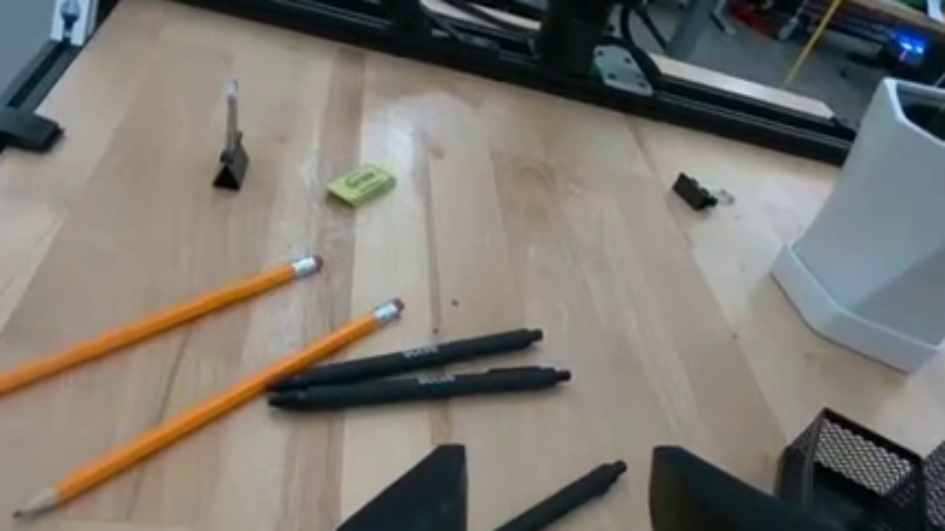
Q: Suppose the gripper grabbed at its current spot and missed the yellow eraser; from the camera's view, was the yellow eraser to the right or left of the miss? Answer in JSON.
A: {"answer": "left"}
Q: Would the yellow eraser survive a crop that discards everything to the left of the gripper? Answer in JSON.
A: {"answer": "no"}
